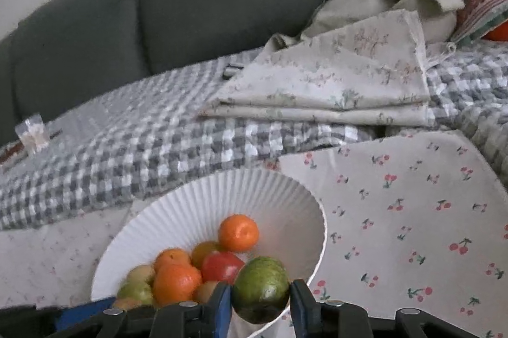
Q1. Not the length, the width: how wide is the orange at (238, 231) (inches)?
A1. 1.4 in.

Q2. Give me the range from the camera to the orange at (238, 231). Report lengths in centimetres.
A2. 29.5 cm.

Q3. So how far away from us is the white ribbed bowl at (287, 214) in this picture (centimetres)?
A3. 30.4 cm.

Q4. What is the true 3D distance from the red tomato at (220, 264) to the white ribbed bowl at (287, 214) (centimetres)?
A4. 7.6 cm.

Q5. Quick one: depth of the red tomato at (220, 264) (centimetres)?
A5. 27.1 cm.

